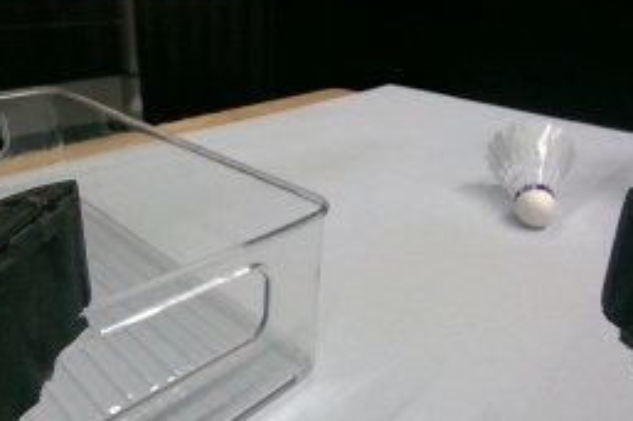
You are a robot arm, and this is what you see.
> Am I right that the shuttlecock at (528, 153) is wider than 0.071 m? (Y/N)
N
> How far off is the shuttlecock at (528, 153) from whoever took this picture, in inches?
15.2
